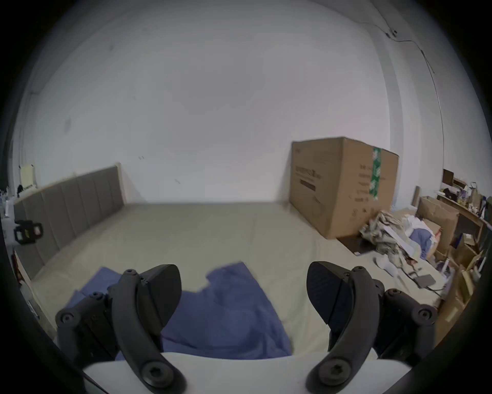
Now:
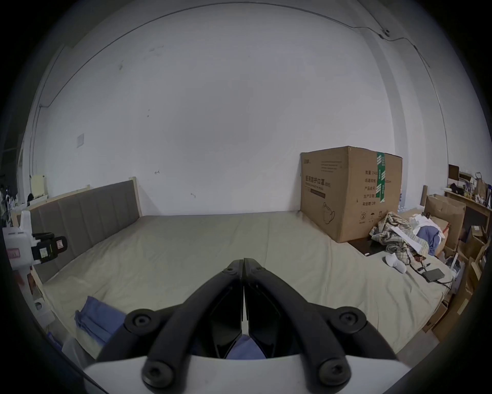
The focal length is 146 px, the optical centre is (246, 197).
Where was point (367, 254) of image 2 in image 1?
[357, 253]
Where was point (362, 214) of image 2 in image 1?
[354, 210]
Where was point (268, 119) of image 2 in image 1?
[260, 105]
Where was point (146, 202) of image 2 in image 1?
[131, 189]
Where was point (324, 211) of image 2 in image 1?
[313, 204]
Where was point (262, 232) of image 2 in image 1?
[247, 223]
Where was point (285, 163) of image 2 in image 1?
[275, 151]
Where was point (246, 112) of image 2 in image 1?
[236, 97]
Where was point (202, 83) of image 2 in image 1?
[192, 66]
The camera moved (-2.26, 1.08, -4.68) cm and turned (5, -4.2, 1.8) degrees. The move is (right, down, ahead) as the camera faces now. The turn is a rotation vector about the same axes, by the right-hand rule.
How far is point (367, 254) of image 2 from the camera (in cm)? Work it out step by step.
Same point in image 1: (357, 253)
Lens distortion: too large to triangulate
Depth by eye ≈ 50.0 cm
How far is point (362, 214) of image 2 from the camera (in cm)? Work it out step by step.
Same point in image 1: (354, 210)
Lens distortion: too large to triangulate
Depth by eye ≈ 61.6 cm
